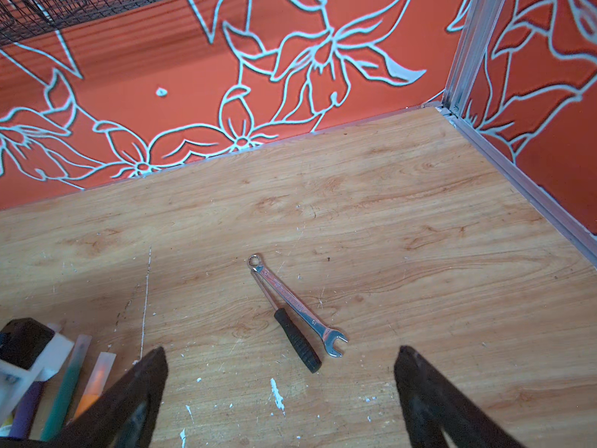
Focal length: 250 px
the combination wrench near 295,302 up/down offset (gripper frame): down by 143 mm
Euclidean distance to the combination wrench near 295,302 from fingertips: 225 mm
